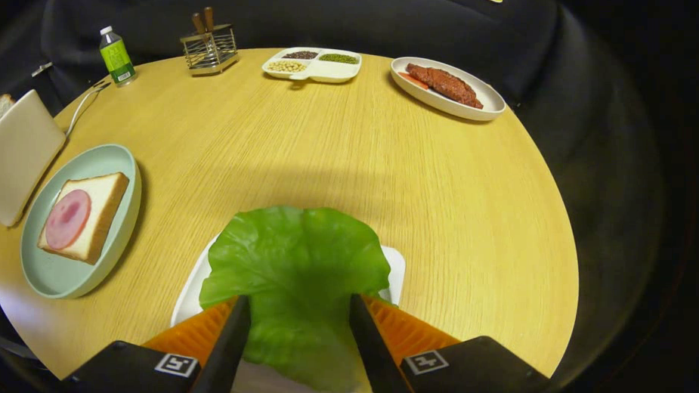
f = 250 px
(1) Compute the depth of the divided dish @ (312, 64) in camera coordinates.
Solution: Approximately 34.7 centimeters.
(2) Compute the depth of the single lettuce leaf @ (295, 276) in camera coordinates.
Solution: Approximately 14.1 centimeters.
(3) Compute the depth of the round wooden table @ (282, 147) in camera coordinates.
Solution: Approximately 23.7 centimeters.
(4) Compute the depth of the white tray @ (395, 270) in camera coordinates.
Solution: Approximately 16.3 centimeters.
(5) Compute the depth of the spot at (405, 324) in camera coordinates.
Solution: Approximately 10.7 centimeters.
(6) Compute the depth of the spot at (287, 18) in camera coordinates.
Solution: Approximately 42.2 centimeters.
